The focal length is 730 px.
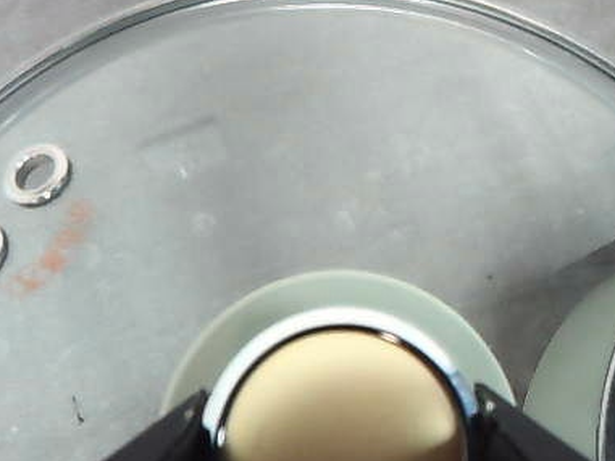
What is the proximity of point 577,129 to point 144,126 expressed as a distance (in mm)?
253

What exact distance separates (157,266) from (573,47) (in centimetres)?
29.9

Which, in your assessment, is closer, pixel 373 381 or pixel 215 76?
pixel 373 381

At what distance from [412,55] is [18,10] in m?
0.260

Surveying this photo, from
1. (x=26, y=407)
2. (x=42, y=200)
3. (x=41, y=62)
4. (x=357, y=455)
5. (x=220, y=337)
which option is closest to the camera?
(x=357, y=455)

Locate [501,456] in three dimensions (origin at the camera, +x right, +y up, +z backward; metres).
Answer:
(0.028, -0.032, -0.102)

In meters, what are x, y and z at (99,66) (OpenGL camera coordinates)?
(-0.053, 0.042, -0.192)

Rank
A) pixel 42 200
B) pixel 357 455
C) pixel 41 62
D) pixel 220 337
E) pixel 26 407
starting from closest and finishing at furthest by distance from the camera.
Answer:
pixel 357 455, pixel 220 337, pixel 41 62, pixel 26 407, pixel 42 200

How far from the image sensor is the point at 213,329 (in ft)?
0.418

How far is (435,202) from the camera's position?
430mm

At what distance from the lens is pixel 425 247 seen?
0.422 m

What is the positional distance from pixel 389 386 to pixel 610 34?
41.6 cm

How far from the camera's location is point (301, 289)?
4.92 inches

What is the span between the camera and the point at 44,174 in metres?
0.439

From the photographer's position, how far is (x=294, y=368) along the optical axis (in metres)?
0.109

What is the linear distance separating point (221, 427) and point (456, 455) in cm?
3.5

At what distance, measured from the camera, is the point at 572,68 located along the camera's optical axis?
0.179 metres

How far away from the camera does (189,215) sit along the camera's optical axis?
0.435 metres

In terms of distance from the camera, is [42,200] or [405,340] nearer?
[405,340]

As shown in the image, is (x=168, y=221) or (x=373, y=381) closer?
(x=373, y=381)

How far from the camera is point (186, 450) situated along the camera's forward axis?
0.104m

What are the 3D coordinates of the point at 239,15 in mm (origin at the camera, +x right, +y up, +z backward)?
(-17, 55, -192)

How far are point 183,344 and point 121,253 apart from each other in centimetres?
6.5
